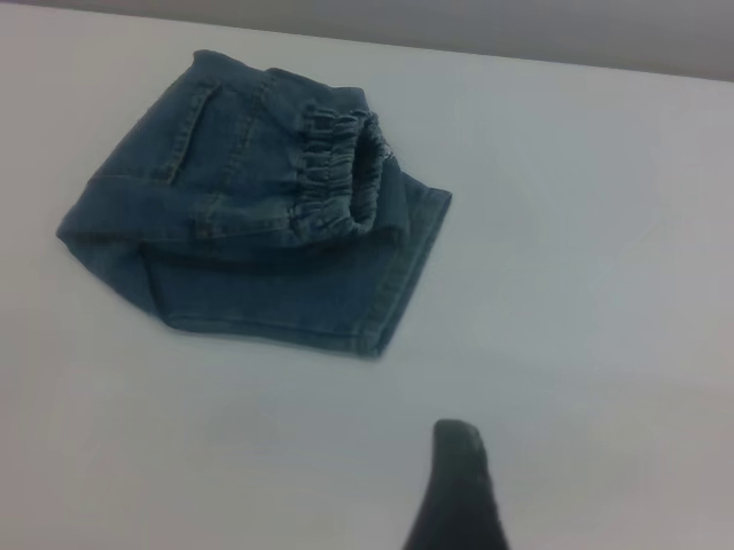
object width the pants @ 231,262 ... 11.0 inches
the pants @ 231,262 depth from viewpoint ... 21.4 inches
